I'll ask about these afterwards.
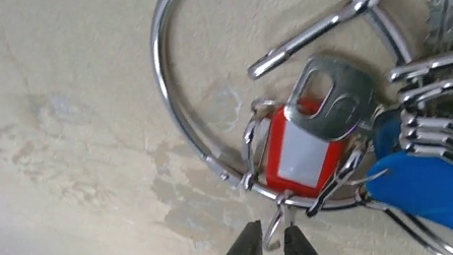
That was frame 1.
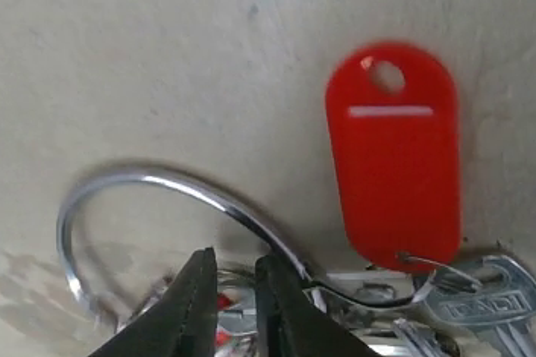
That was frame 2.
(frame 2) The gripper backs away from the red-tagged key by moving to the left.
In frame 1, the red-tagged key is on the right.
